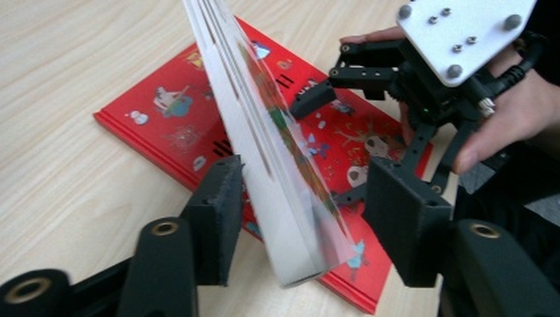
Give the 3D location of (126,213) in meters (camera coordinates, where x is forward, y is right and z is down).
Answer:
(0.195, -0.105, 0.037)

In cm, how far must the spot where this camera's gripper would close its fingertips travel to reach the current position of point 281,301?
12.0

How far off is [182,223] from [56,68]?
0.248m

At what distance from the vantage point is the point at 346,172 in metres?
0.242

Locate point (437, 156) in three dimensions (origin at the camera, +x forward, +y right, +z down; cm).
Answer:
(28.8, 15.9, -0.2)

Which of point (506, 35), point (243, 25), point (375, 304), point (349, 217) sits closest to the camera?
point (506, 35)

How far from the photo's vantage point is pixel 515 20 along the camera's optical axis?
140 millimetres

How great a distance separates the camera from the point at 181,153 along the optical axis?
0.701 ft

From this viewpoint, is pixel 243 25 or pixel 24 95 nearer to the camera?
pixel 24 95

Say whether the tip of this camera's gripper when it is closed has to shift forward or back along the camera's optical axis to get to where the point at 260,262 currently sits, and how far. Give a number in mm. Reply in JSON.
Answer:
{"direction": "forward", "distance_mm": 89}

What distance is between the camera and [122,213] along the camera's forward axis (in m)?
0.195

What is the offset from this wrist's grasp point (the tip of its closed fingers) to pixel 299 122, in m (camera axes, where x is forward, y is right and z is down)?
(0.140, 0.007, -0.040)

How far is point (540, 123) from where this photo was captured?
20.6 centimetres

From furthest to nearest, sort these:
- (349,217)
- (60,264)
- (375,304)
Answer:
(349,217)
(375,304)
(60,264)

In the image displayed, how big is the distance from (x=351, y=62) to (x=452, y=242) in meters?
0.196

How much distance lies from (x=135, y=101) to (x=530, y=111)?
29.0cm

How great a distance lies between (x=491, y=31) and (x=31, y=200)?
28.9cm

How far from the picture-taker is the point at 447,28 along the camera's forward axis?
15.5 centimetres

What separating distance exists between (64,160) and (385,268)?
0.244m

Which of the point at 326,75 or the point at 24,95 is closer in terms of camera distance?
the point at 24,95

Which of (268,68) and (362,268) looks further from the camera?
(268,68)

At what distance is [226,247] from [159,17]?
0.290 meters

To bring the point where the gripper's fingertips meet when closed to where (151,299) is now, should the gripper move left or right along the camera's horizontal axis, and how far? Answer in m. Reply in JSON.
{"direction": "left", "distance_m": 0.031}

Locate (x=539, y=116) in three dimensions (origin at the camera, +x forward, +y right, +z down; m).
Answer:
(0.204, 0.186, -0.030)

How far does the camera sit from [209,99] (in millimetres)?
242

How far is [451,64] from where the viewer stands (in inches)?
6.04

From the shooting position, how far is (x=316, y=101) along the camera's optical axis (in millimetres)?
240
